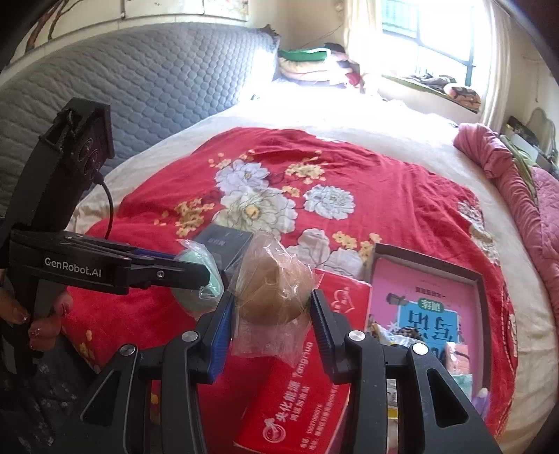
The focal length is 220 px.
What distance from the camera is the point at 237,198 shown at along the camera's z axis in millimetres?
436

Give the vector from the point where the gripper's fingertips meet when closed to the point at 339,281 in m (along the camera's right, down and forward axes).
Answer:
(0.060, 0.004, 0.067)

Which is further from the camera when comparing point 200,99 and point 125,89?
point 200,99

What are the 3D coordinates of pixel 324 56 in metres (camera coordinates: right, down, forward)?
(0.398, -1.486, 1.252)

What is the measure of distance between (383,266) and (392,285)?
0.033m

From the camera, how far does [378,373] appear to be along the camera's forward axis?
54 millimetres

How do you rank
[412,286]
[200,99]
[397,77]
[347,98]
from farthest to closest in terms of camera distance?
[397,77] > [347,98] > [200,99] > [412,286]

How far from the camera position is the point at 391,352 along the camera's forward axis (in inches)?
2.67

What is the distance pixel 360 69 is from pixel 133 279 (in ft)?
8.840

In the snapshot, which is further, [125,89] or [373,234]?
[125,89]

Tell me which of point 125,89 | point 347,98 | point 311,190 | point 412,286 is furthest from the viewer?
point 347,98

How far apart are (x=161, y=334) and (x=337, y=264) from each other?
269 millimetres

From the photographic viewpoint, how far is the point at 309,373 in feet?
0.464

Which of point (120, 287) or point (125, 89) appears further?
point (125, 89)

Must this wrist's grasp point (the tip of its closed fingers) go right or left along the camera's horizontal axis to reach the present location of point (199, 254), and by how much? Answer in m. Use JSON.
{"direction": "left", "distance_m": 0.062}

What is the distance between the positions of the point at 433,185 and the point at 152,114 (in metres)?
0.989

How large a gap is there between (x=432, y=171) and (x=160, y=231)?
2.482 feet

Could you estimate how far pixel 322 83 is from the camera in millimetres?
1416

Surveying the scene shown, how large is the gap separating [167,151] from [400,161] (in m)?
0.758

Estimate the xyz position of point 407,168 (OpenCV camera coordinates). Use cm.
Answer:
(37.4, -20.1, 50.7)

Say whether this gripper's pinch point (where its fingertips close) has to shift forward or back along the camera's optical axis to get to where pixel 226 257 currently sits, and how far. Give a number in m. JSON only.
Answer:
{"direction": "forward", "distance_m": 0.120}

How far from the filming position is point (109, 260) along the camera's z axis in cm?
8.0

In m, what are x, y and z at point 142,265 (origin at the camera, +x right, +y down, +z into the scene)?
(-0.078, 0.015, 0.108)

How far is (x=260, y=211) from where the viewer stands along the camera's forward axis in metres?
0.400

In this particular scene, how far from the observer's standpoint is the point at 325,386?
0.439ft

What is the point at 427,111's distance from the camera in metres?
1.820

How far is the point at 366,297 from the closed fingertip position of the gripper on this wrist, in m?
0.105
